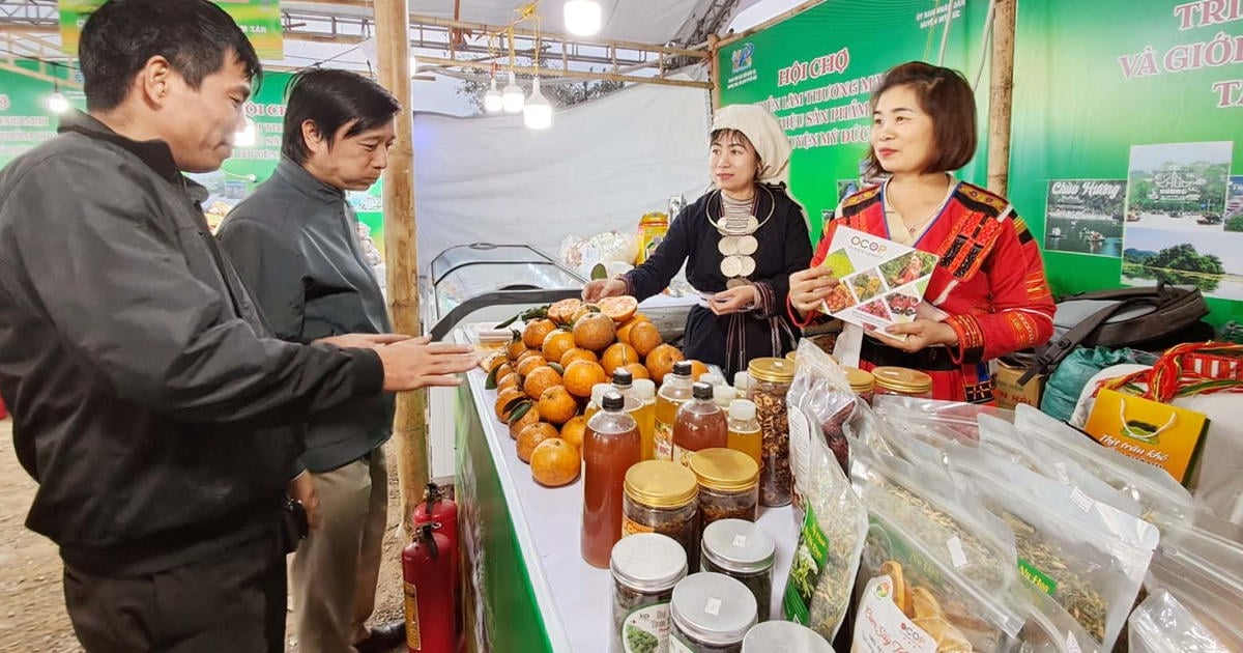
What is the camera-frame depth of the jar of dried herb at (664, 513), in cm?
79.8
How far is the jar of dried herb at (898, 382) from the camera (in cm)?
104.1
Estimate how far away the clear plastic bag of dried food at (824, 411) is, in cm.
91.7
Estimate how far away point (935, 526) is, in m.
0.614
